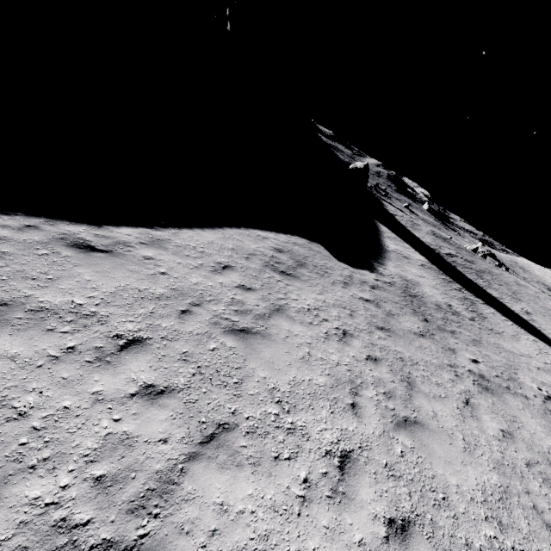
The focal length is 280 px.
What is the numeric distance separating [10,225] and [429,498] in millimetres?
9884

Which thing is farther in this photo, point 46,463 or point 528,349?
point 528,349

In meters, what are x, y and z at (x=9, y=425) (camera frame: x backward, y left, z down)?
(-3.27, 3.16, 1.78)

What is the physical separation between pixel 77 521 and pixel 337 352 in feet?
18.8

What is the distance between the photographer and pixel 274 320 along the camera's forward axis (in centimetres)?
724

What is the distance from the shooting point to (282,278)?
9648 millimetres

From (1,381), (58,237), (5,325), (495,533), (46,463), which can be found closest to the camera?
(46,463)

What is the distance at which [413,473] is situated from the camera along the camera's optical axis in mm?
4977

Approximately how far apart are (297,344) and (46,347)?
4.83m

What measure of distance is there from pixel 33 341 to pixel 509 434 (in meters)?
11.2

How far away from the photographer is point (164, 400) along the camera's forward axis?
426 centimetres

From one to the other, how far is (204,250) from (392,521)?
7645 millimetres

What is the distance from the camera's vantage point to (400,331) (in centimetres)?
1046

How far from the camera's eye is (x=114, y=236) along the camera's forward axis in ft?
24.3

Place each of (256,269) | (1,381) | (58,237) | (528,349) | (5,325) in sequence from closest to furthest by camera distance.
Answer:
(1,381) < (5,325) < (58,237) < (256,269) < (528,349)

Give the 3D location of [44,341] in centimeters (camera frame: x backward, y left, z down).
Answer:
(-428, 359, 102)

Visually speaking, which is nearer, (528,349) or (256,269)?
(256,269)

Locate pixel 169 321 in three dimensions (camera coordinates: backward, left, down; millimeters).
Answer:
(-5641, 2177, 943)

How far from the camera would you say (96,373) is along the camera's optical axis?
4188 millimetres

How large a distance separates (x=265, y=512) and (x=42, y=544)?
2321mm

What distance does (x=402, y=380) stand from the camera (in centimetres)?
757

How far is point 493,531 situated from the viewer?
4684mm

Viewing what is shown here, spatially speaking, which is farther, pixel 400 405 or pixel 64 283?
pixel 400 405
